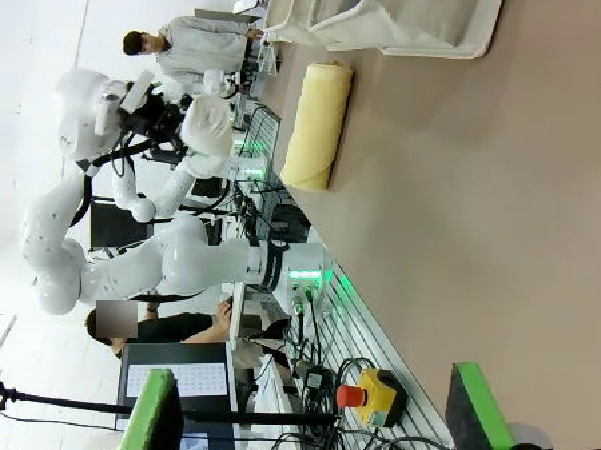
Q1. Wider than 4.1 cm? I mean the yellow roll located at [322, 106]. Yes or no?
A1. yes

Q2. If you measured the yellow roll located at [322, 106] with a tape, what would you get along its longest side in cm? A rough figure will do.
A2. about 21 cm

